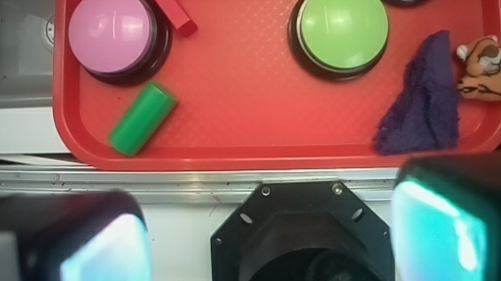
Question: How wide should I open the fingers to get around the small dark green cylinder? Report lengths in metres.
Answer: 0.028 m

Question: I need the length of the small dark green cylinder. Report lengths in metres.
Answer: 0.066 m

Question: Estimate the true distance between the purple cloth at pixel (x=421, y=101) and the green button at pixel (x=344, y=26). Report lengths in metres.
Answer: 0.096 m

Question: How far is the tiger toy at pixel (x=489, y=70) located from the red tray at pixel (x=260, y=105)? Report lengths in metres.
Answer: 0.207 m

